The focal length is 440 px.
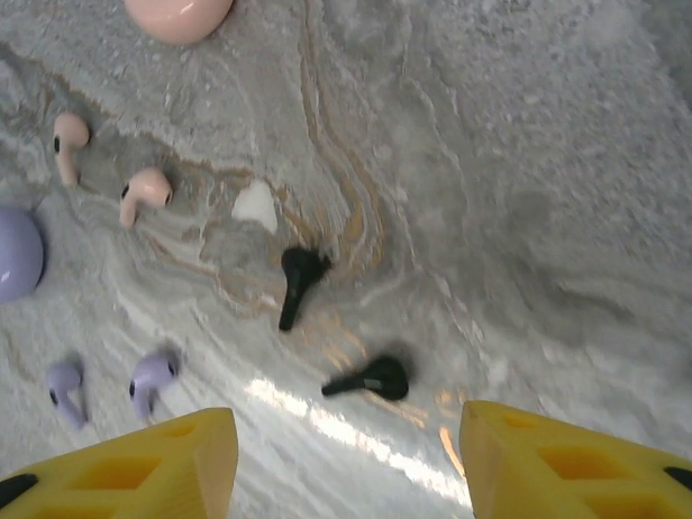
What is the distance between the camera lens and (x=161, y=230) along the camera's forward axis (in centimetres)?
18.9

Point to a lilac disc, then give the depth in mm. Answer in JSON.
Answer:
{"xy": [6, 252], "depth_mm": 205}

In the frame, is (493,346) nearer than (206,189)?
Yes

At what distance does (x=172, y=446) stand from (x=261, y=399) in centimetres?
10.3

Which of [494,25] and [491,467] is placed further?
[494,25]

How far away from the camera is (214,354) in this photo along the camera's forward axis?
18.0cm

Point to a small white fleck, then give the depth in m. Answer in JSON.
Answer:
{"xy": [255, 203], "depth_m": 0.170}

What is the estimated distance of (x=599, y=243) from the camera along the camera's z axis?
4.97 inches

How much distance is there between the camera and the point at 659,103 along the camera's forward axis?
11.9 centimetres

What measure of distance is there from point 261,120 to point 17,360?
0.619ft

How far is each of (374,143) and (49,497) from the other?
5.01 inches

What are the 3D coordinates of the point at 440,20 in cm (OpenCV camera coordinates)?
(3.1, -7.7, 14.1)

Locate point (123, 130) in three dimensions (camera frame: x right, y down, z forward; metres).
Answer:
(-0.100, -0.058, 0.195)

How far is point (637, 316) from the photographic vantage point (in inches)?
4.85

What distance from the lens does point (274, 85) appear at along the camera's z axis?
0.541 feet

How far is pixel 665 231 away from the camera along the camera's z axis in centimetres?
12.0

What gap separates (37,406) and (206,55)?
0.196 metres

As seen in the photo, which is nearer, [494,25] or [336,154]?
[494,25]

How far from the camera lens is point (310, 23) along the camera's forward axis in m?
0.158

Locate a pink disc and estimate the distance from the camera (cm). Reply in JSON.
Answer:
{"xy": [179, 9], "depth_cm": 15.9}
